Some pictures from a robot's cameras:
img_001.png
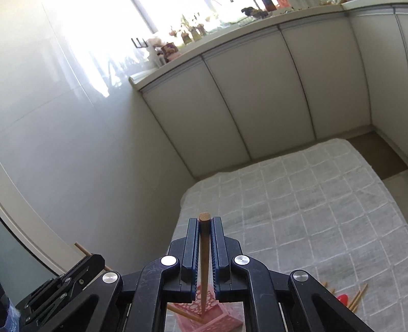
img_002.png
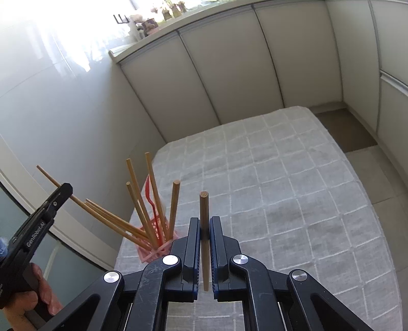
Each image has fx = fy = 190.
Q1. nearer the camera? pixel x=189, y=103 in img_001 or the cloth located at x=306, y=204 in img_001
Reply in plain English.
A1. The cloth located at x=306, y=204 in img_001, by the look of it.

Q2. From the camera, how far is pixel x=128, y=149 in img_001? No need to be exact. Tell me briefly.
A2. Estimated at 0.77 m.

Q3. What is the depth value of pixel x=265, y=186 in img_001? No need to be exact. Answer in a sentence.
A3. Its depth is about 0.52 m.

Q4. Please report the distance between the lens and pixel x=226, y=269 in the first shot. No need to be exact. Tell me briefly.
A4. 0.06 m, roughly.

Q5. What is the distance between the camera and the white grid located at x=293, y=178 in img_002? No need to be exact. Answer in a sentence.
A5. I'd estimate 0.40 m.

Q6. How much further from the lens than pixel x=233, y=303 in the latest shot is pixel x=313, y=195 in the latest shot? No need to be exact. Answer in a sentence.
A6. That's about 0.08 m.

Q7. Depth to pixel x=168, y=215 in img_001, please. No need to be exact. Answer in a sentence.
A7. I'd say 0.90 m.

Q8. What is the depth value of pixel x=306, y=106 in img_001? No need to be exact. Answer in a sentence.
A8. Pixel x=306, y=106 in img_001 sits about 0.86 m away.

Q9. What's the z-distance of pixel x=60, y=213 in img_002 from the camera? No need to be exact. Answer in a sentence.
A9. I'd say 0.39 m.

